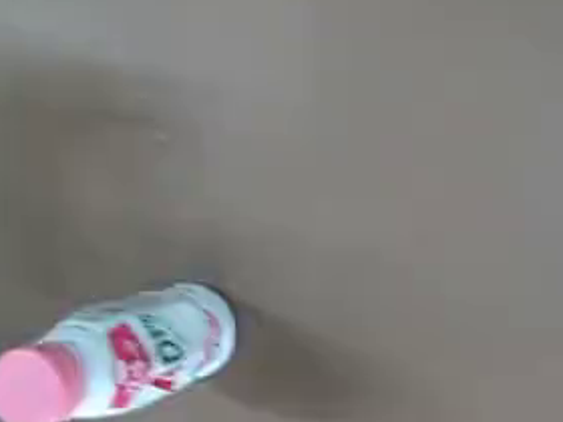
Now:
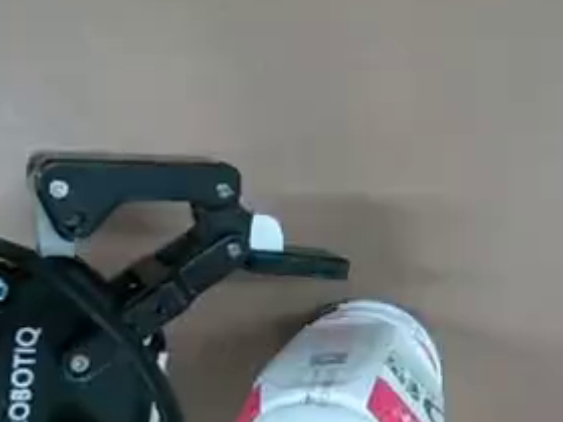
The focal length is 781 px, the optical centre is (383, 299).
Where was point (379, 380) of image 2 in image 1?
[126, 323]
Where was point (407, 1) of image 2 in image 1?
[251, 103]
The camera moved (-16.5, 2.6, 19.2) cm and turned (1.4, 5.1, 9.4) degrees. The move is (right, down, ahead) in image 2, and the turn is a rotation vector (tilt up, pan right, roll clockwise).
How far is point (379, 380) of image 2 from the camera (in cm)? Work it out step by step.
Match in image 1: (126, 323)
Lens distortion: small
Without the rotation = (126, 323) rotated by (-1.4, -5.1, -9.4) degrees = (56, 392)
Disparity in x = 56 − 379 = -323 px
Pixels from centre = 56 − 383 = -327 px
Depth = (focal length × move right − pixels from centre × move ahead) ÷ disparity = (781 × (-16.5) − (-327) × 19.2) ÷ (-323) = (-12886.5 − (-6278.4)) ÷ (-323) = -6608.1 ÷ (-323) = 20.5 cm
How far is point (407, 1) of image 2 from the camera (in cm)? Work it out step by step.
Match in image 1: (251, 103)
Lens distortion: small
Without the rotation = (251, 103) rotated by (-1.4, -5.1, -9.4) degrees = (150, 149)
Disparity in x = 150 − 407 = -257 px
Pixels from centre = 150 − 383 = -233 px
Depth = (focal length × move right − pixels from centre × move ahead) ÷ disparity = (781 × (-16.5) − (-233) × 19.2) ÷ (-257) = (-12886.5 − (-4473.6)) ÷ (-257) = -8412.9 ÷ (-257) = 32.7 cm
